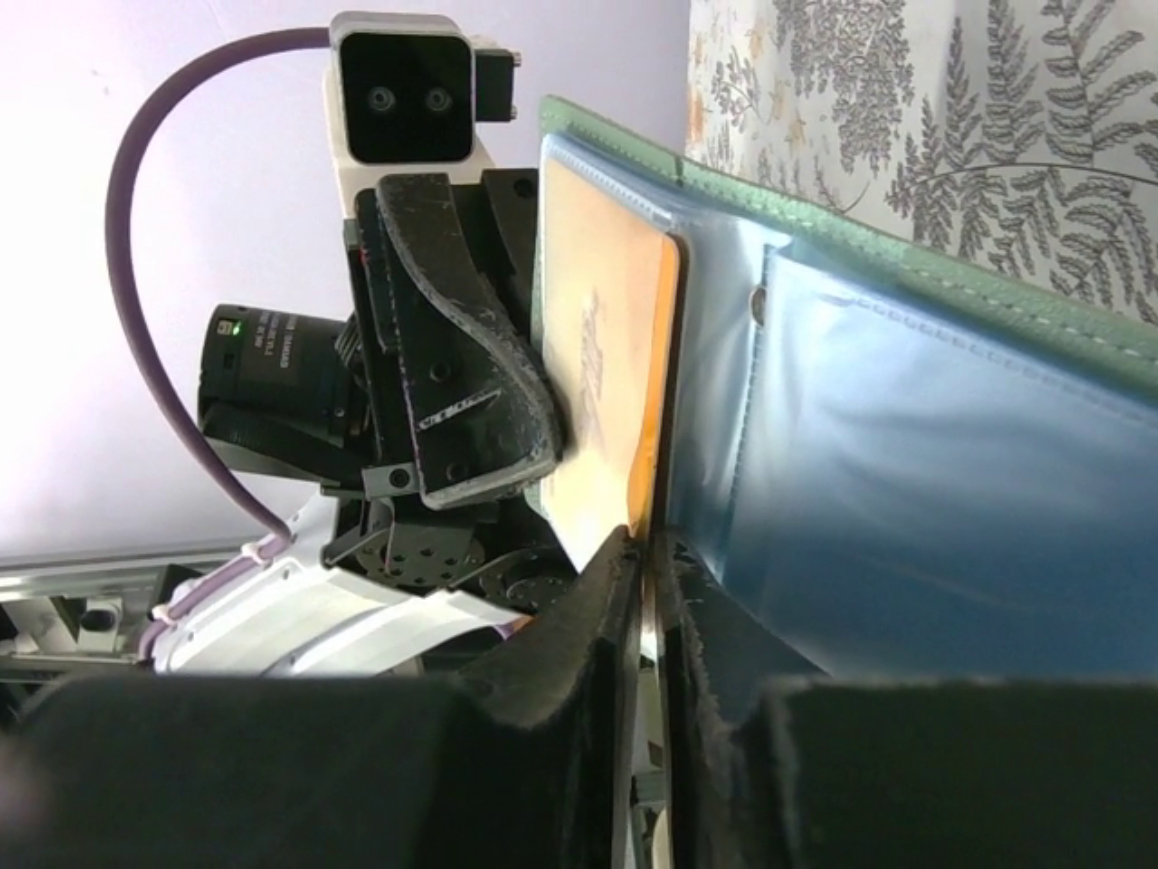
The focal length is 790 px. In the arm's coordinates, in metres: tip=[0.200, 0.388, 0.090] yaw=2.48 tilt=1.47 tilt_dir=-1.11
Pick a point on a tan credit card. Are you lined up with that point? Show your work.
Tan credit card: pixel (608, 257)
Going straight down, the gripper lands at: (650, 539)
Gap right in the picture ≈ -0.026 m
Gap up in the picture ≈ 0.048 m
Picture right, in the arm's axes = (cos(yaw), sin(yaw)) = (cos(2.48), sin(2.48)) = (-0.789, 0.614)
Picture up, in the arm's axes = (-sin(yaw), cos(yaw)) = (-0.614, -0.789)
Move = gap right × picture right + gap up × picture up = -0.026 × (-0.789, 0.614) + 0.048 × (-0.614, -0.789) = (-0.009, -0.054) m
Goal = tip + move = (0.200, 0.388) + (-0.009, -0.054) = (0.191, 0.334) m
Distance to move = √((-0.009)² + (-0.054)²) = 0.055 m
Lined up (within 0.02 m)? 0.055 ≥ 0.02, so no
